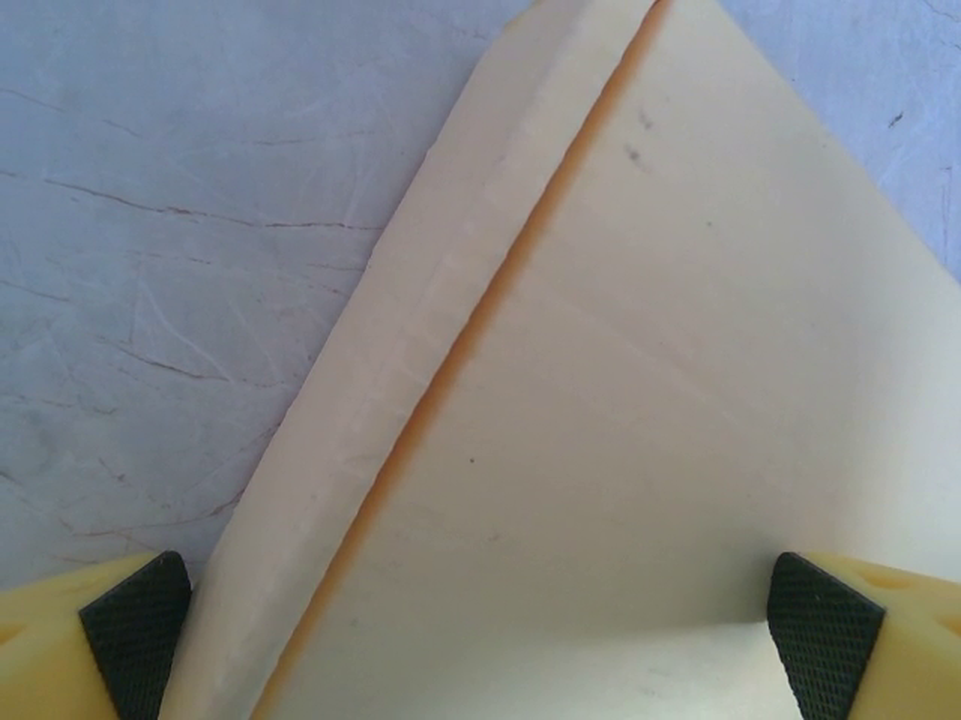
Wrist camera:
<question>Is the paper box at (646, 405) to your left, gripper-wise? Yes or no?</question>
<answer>no</answer>
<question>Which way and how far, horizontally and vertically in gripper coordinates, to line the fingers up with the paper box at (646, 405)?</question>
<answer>right: 2.5 centimetres, then up: 2.9 centimetres</answer>
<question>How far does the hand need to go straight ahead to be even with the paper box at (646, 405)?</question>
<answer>0.7 centimetres</answer>
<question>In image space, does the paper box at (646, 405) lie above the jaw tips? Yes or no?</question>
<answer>yes</answer>
